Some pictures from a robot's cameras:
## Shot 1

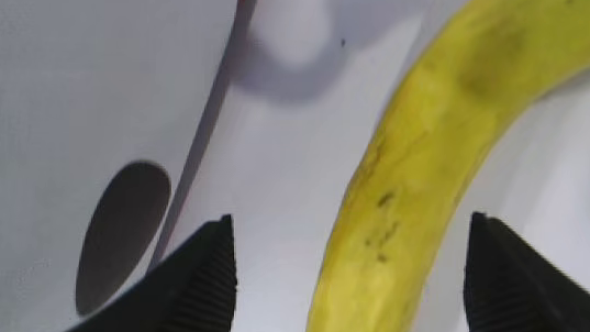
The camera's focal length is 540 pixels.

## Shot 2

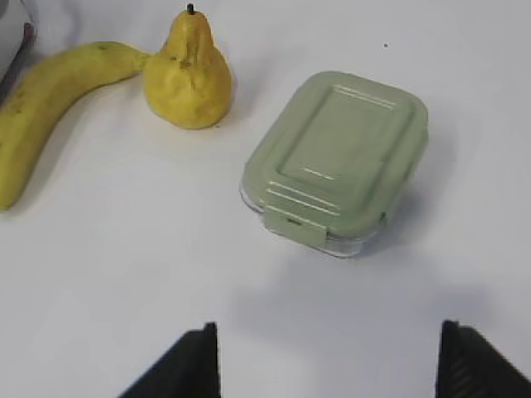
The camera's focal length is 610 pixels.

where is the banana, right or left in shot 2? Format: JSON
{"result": "left"}
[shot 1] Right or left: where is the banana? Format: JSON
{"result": "right"}
